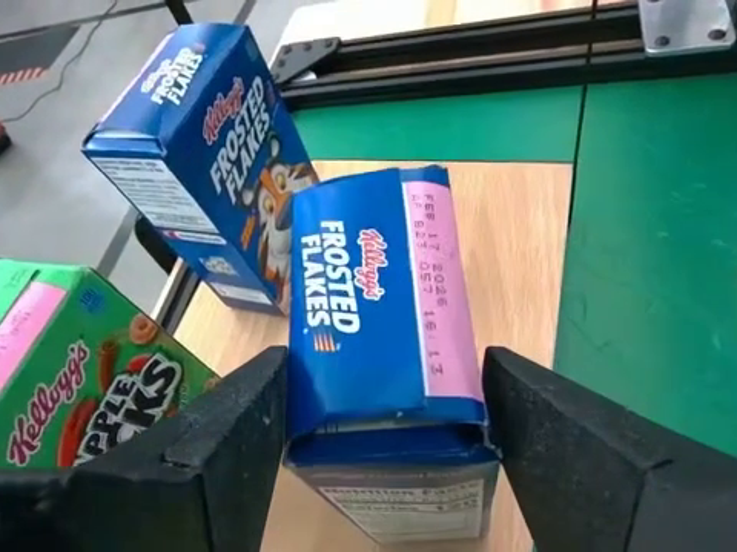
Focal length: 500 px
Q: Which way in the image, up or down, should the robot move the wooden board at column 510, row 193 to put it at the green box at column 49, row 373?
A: down
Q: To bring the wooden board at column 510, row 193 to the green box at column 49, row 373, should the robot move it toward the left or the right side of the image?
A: left
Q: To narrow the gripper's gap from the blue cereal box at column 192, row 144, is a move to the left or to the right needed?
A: left
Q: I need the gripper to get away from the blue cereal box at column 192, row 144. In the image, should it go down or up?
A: down
